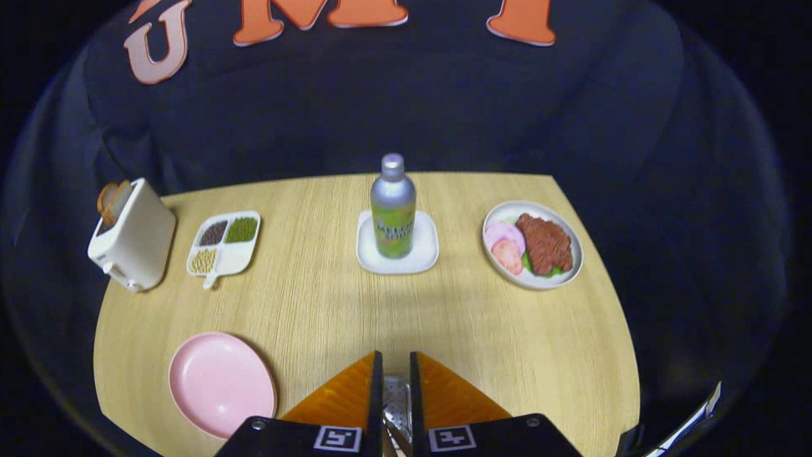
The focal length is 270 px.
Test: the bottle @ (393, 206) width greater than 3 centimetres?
Yes
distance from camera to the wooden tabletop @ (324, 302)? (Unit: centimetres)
40.0 centimetres or so.
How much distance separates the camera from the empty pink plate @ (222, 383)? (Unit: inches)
About 11.9 inches.
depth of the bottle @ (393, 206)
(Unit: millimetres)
The depth is 335 millimetres.
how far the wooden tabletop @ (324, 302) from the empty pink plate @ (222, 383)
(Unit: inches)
approx 9.0 inches
